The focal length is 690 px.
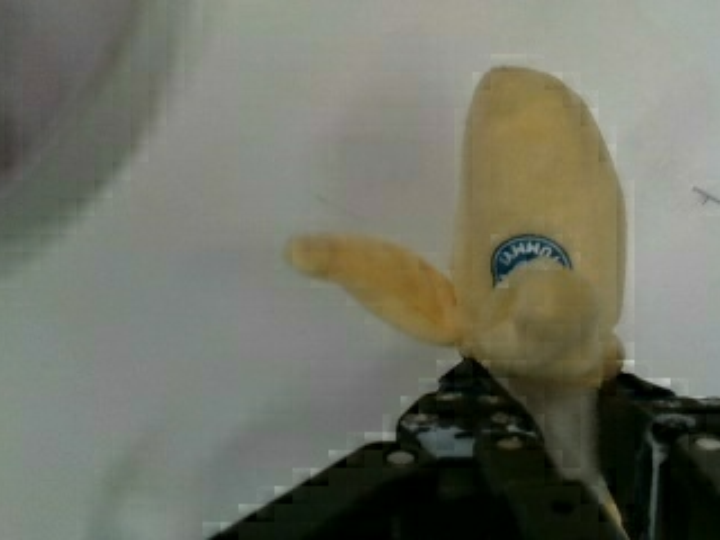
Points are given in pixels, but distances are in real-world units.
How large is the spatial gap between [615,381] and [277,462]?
102mm

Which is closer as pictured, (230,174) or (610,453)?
(610,453)

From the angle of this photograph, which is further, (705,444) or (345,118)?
(345,118)

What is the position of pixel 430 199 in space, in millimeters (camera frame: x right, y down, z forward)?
(21, -21, 207)

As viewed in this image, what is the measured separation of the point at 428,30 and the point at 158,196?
0.316 ft

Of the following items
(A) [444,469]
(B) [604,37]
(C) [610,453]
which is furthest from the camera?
(B) [604,37]

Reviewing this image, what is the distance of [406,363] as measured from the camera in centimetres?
20.4

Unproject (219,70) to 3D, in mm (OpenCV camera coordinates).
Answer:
(-43, -61, 215)

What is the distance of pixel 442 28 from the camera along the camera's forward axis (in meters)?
0.210

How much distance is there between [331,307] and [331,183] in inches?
1.47

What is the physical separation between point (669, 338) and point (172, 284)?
14.8 centimetres

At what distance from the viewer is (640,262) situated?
20.1cm

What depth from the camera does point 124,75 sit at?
8.57 inches

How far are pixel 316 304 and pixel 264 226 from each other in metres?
0.029

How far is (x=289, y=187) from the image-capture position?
0.211m

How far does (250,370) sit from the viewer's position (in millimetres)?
209

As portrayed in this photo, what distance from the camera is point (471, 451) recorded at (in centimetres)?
11.1

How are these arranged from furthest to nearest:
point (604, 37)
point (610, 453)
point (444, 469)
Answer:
point (604, 37) > point (610, 453) > point (444, 469)

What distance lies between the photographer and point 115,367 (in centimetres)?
21.3

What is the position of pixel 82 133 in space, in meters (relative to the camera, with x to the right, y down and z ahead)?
(-0.084, -0.042, 0.218)

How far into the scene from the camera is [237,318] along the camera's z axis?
211 mm

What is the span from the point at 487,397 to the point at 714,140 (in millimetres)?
121

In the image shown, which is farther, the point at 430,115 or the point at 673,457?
the point at 430,115
